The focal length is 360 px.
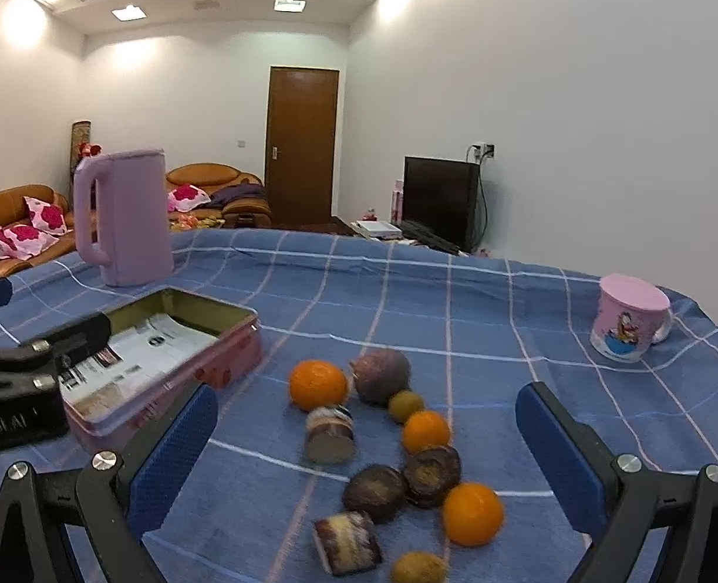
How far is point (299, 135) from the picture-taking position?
4.187 meters

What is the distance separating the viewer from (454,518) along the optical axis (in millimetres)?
164

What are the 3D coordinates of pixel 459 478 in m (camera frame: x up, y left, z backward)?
(-0.115, -0.061, -0.193)

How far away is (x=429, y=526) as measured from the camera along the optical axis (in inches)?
7.06

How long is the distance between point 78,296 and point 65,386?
0.819 ft

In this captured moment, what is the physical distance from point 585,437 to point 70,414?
0.918 ft

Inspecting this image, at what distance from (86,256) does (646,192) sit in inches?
55.77

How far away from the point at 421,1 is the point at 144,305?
112.39 inches

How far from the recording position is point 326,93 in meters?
4.081

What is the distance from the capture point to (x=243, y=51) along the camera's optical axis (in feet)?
11.695

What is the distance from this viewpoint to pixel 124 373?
28.8 cm

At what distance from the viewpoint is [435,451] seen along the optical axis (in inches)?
8.10

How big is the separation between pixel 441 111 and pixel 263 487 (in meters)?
2.304

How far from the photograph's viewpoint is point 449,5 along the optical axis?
67.82 inches

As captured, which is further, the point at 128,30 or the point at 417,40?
the point at 128,30

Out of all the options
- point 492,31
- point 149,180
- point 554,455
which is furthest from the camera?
point 492,31

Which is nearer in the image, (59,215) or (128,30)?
(59,215)

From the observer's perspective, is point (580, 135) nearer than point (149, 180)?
No

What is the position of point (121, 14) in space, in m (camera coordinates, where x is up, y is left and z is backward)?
(3.203, 2.830, -2.560)

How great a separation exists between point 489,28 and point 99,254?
197.9cm

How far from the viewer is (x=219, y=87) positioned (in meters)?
3.642

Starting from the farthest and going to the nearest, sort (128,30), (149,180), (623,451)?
1. (128,30)
2. (149,180)
3. (623,451)

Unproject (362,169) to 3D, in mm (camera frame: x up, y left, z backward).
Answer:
(1282, -35, -3638)
